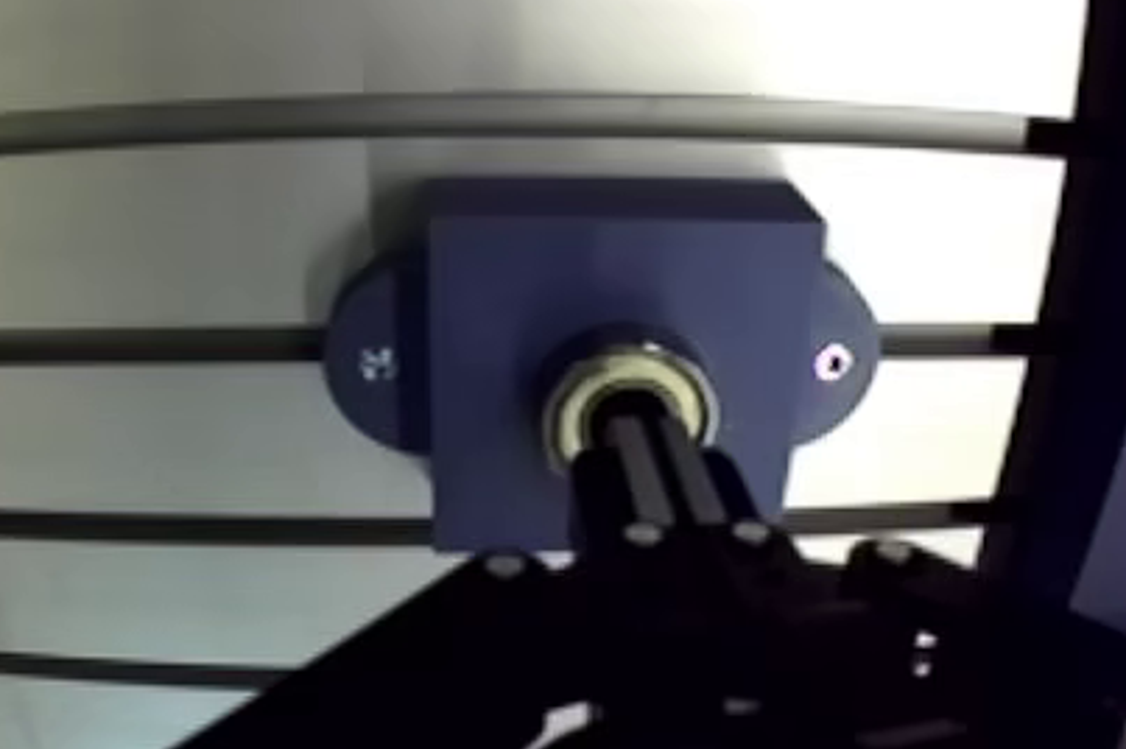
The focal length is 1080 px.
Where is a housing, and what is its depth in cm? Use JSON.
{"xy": [523, 283], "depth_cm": 19.7}
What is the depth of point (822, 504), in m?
0.25
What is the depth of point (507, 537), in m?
0.22
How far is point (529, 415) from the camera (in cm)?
20.8
